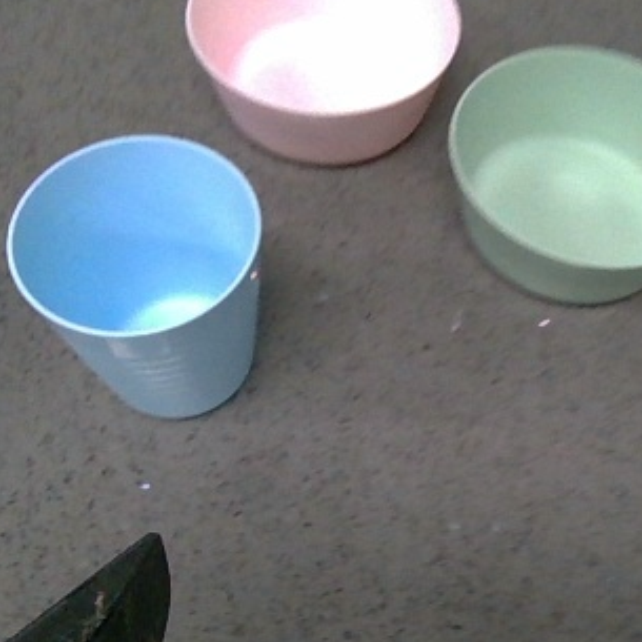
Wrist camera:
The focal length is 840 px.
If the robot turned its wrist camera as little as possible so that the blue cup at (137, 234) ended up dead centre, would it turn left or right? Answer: left
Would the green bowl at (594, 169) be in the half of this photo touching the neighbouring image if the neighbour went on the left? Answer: no
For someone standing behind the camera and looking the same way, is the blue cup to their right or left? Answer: left
